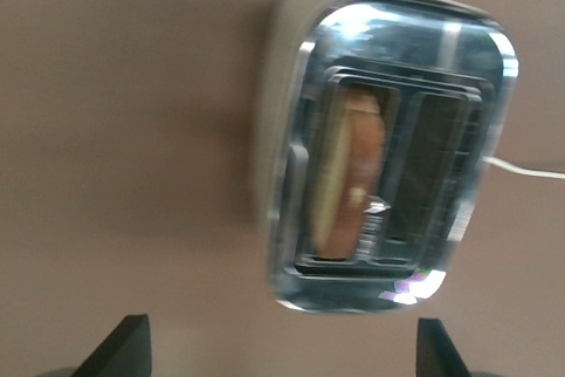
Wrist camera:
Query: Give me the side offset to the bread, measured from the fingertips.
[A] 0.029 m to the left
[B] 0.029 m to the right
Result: [B]
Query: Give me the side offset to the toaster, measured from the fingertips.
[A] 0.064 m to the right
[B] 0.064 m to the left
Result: [A]
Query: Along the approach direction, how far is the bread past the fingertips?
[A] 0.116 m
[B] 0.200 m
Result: [A]
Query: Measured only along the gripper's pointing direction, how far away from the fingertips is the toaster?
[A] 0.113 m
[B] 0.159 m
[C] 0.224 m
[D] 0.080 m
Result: [B]
